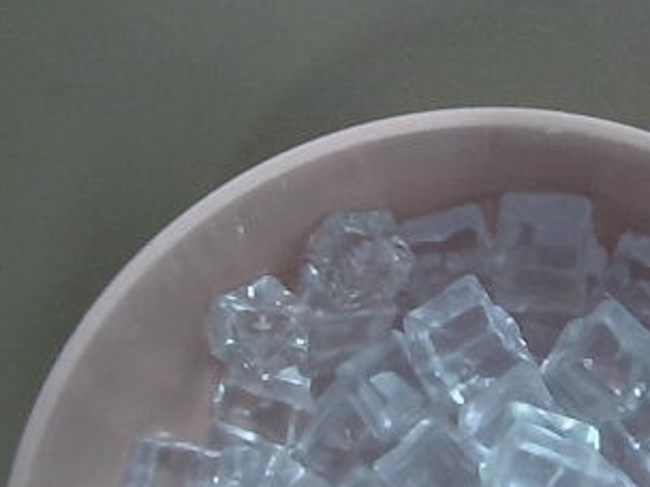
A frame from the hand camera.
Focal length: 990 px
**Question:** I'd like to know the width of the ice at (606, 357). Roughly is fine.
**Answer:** My estimate is 1 in.

